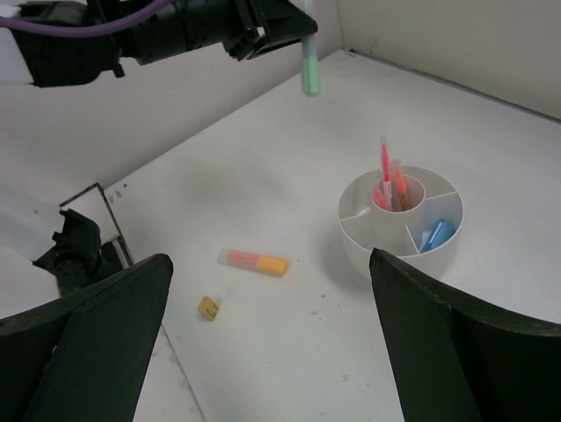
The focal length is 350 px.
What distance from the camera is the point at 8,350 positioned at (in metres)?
0.062

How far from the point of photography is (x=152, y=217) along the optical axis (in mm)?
666

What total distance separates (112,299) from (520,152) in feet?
2.072

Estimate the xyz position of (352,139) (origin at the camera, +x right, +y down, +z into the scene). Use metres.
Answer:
(0.138, -0.137, 0.668)

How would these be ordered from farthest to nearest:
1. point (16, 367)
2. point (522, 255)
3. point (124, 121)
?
point (124, 121)
point (522, 255)
point (16, 367)

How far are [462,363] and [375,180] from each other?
0.415 metres

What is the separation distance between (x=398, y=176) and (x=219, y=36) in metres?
0.254

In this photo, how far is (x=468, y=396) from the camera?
7.0 centimetres

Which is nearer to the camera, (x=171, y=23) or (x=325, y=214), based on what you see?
(x=171, y=23)

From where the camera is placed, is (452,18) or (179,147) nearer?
(452,18)

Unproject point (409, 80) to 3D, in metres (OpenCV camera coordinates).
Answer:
(0.280, -0.282, 0.750)

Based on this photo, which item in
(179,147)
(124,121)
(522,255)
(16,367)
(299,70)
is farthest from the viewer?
(299,70)

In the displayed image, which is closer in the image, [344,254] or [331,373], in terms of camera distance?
[331,373]

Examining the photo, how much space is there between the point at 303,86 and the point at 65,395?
42.0cm

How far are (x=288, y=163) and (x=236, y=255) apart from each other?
0.223m

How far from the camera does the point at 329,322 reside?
1.459ft

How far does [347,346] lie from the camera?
0.418 m

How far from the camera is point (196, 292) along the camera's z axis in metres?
0.527

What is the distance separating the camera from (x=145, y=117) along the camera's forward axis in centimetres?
76.0

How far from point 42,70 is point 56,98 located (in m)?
0.405

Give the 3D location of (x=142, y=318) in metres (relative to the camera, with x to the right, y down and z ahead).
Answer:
(-0.047, 0.037, 0.118)

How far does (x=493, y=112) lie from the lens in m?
0.620

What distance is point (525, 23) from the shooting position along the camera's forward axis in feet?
1.798
